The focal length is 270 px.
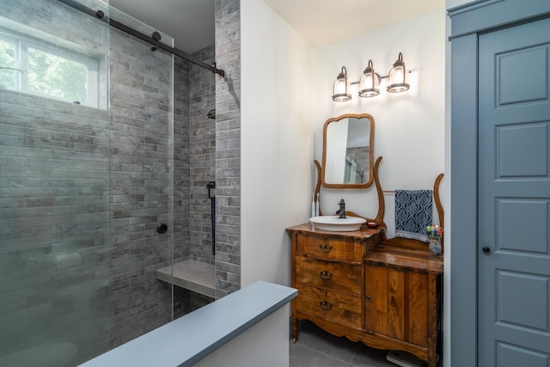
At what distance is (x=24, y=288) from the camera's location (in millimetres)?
1452

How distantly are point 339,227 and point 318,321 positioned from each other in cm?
81

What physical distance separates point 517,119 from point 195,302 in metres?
3.14

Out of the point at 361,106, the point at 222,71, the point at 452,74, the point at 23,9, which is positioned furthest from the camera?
the point at 361,106

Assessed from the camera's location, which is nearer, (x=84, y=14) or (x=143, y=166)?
(x=84, y=14)

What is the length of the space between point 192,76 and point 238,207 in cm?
192

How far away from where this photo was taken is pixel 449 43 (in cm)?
178

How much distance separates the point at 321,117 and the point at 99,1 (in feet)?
6.83

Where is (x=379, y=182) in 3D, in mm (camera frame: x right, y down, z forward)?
(986, -8, 2559)

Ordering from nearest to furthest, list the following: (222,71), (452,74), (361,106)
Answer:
(452,74) < (222,71) < (361,106)

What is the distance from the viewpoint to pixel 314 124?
9.80 ft

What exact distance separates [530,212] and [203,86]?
3.00 meters

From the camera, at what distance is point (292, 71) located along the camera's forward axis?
260cm

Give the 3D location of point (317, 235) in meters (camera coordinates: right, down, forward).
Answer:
(0.36, 0.44, 2.27)

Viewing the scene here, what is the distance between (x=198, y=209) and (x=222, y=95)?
4.63ft

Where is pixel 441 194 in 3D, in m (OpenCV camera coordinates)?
(1.39, 0.09, 2.27)

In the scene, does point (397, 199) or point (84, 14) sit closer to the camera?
point (84, 14)

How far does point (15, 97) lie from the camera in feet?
4.65

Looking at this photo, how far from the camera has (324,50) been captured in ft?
9.59

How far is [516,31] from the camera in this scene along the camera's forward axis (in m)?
1.59

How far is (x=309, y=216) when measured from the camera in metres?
2.92

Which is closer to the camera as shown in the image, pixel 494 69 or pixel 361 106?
pixel 494 69

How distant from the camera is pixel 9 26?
1363mm
